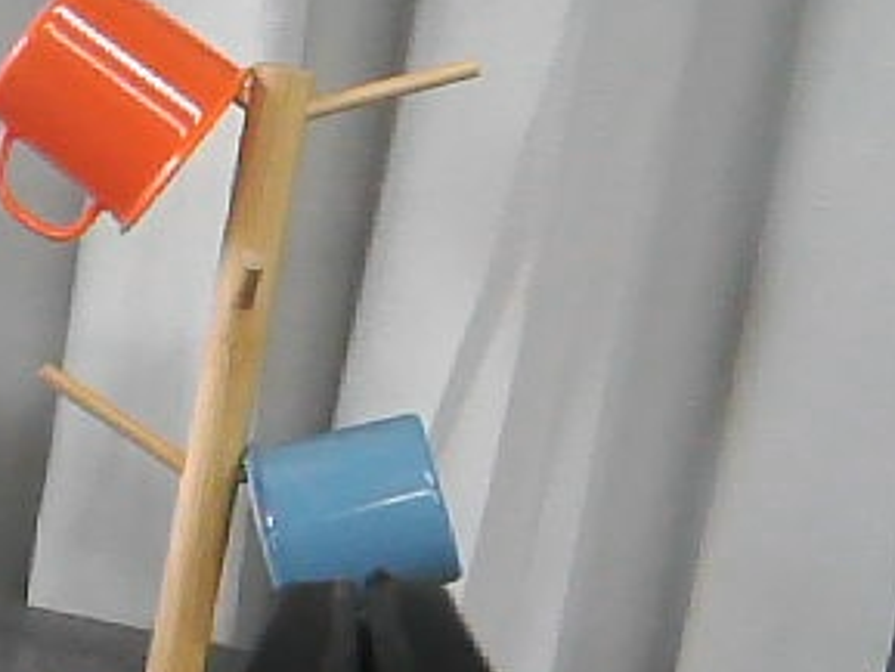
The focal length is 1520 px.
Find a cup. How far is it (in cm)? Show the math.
Location: (106, 88)
Endpoints: (12, 54), (169, 175)
Size in the image = sqrt((169 - 12)^2 + (175 - 54)^2) = 198 px
Actual size ≈ 6.6 cm
Depth = focal length * actual size / size in the image = 1520 * 6.6 / 198 = 50.7 cm
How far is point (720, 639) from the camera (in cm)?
72.3
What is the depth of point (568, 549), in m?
0.720
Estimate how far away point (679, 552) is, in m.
0.734
